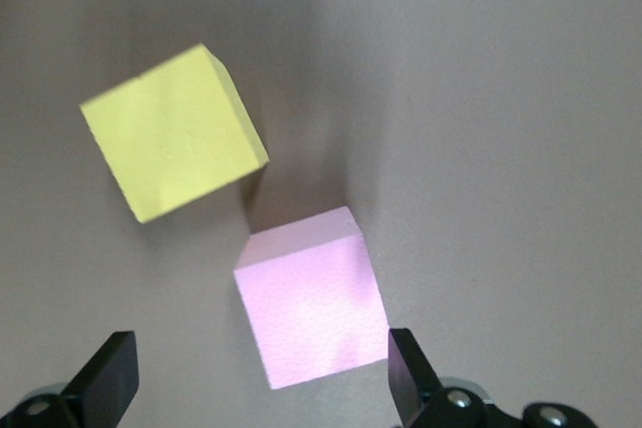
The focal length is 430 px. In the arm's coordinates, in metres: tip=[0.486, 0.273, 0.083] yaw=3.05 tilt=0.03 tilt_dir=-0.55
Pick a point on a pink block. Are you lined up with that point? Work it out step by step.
Pink block: pixel (313, 311)
Spot straight below the gripper: (268, 308)
Error right in the picture ≈ 0.019 m
Error up in the picture ≈ -0.001 m
Picture right, in the arm's axes = (cos(yaw), sin(yaw)) = (cos(3.05), sin(3.05)) = (-0.996, 0.091)
Picture up, in the arm's axes = (-sin(yaw), cos(yaw)) = (-0.091, -0.996)
Move = error right * picture right + error up * picture up = 0.019 * (-0.996, 0.091) + (-0.001) * (-0.091, -0.996) = (-0.019, 0.003) m
Goal = tip + move = (0.486, 0.273) + (-0.019, 0.003) = (0.467, 0.276) m
Distance to move = sqrt((-0.019)^2 + 0.003^2) = 0.019 m
Lined up (within 0.02 m)? 0.019 < 0.02, so yes
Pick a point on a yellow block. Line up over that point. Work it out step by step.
Yellow block: pixel (171, 131)
Spot straight below the gripper: (268, 308)
Error right in the picture ≈ -0.042 m
Error up in the picture ≈ 0.078 m
Picture right, in the arm's axes = (cos(yaw), sin(yaw)) = (cos(3.05), sin(3.05)) = (-0.996, 0.091)
Picture up, in the arm's axes = (-sin(yaw), cos(yaw)) = (-0.091, -0.996)
Move = error right * picture right + error up * picture up = -0.042 * (-0.996, 0.091) + 0.078 * (-0.091, -0.996) = (0.035, -0.082) m
Goal = tip + move = (0.486, 0.273) + (0.035, -0.082) = (0.521, 0.191) m
Distance to move = sqrt(0.035^2 + (-0.082)^2) = 0.089 m
Lined up before moving (within 0.02 m)? 0.089 >= 0.02, so no
